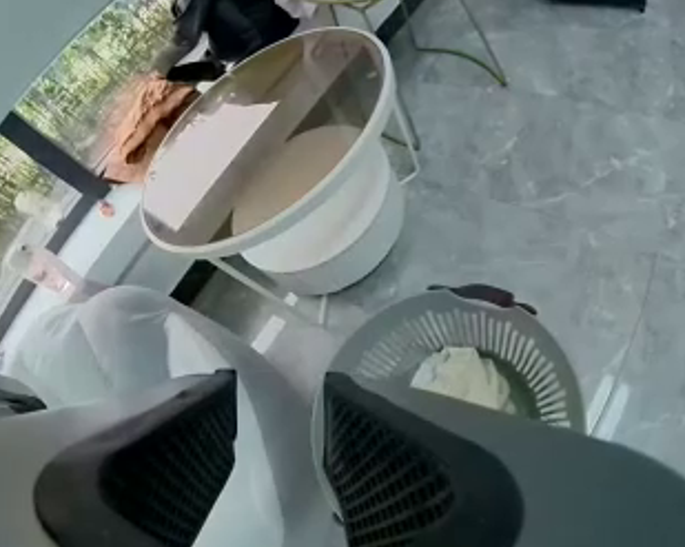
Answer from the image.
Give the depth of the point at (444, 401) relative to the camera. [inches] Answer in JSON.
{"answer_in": 3.4}
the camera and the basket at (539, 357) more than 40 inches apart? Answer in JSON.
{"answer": false}
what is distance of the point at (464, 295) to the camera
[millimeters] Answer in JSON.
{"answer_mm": 490}
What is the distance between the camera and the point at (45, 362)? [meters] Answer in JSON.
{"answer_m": 0.619}
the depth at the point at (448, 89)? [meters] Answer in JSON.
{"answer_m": 1.014}
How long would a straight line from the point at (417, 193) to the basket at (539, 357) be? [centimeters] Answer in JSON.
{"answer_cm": 56.5}
